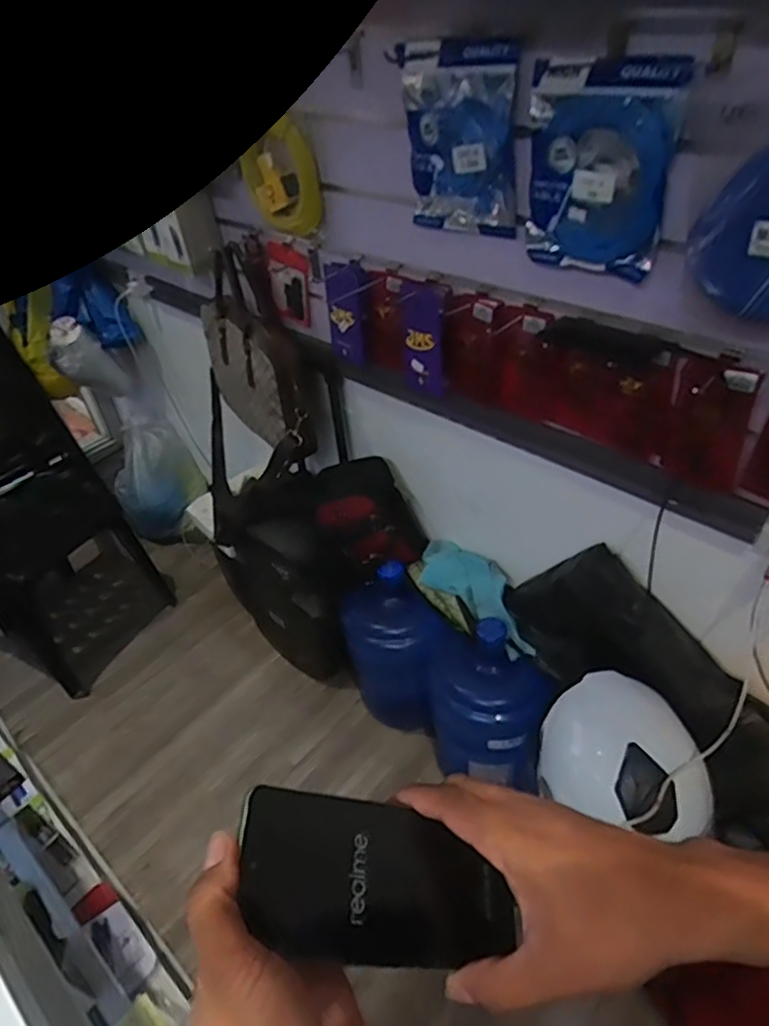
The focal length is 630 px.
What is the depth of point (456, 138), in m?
0.876
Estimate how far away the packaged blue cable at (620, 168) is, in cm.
78.5
